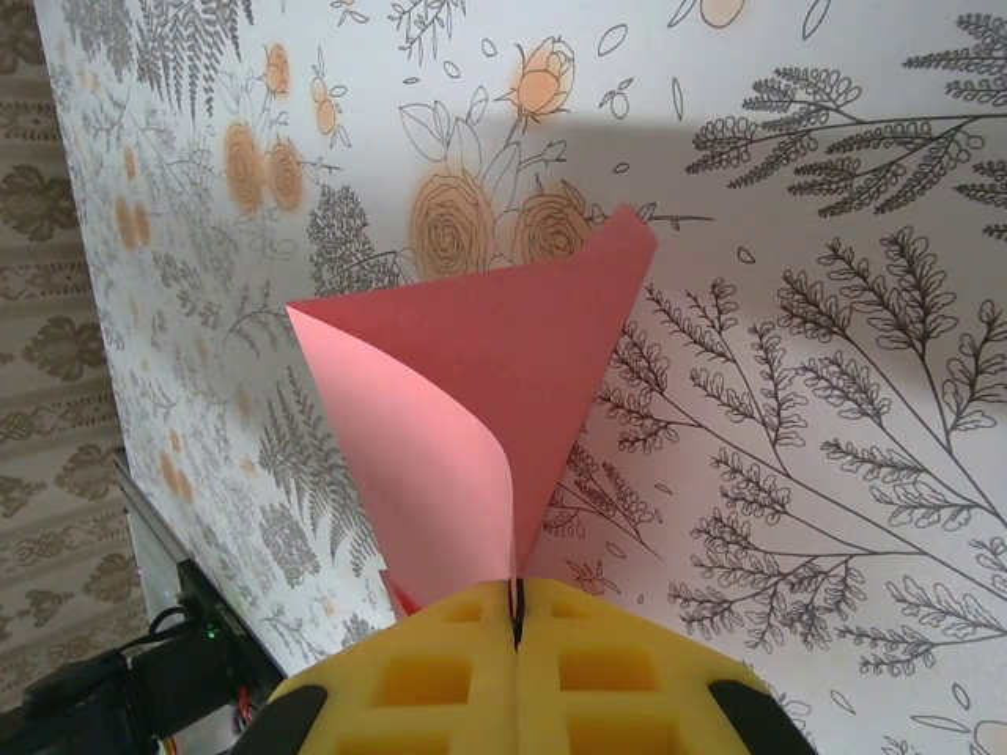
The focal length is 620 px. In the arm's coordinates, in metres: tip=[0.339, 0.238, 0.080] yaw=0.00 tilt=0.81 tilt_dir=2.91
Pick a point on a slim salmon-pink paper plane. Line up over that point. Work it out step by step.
Slim salmon-pink paper plane: pixel (457, 384)
Going straight down, the gripper lands at: (728, 473)
Error right in the picture ≈ -0.023 m
Error up in the picture ≈ 0.029 m
Picture right, in the arm's axes = (cos(yaw), sin(yaw)) = (cos(0.00), sin(0.00)) = (1.000, 0.000)
Picture up, in the arm's axes = (-sin(yaw), cos(yaw)) = (0.000, 1.000)
Move = error right × picture right + error up × picture up = -0.023 × (1.000, 0.000) + 0.029 × (0.000, 1.000) = (-0.023, 0.029) m
Target = tip + move = (0.339, 0.238) + (-0.023, 0.029) = (0.316, 0.267) m
Distance to move = √((-0.023)² + 0.029²) = 0.037 m
Lined up already (within 0.02 m)? 0.037 ≥ 0.02, so no
